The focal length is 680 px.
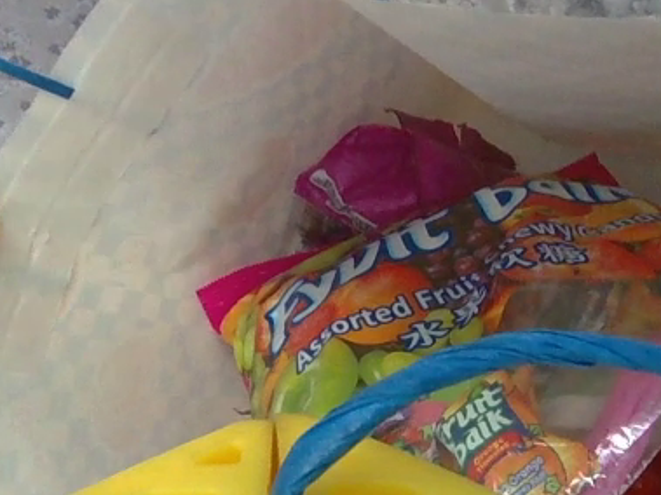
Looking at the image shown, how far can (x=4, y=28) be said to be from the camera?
1.843ft

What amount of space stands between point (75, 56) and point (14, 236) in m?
0.076

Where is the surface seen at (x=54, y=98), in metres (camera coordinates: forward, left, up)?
(0.245, 0.104, 0.056)

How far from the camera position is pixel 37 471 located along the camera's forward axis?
27.9 centimetres

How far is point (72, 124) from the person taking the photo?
0.829 ft

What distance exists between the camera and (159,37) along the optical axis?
0.247 meters

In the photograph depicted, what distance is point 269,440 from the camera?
0.085m

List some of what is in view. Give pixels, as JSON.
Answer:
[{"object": "smaller packet", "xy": [501, 445]}]

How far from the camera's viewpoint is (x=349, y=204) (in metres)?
0.321

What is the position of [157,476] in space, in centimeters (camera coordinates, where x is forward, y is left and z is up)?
(7.4, 1.9, -2.5)

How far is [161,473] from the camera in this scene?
0.075 meters

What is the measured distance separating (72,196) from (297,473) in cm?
23.1

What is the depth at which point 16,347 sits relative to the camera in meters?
0.276
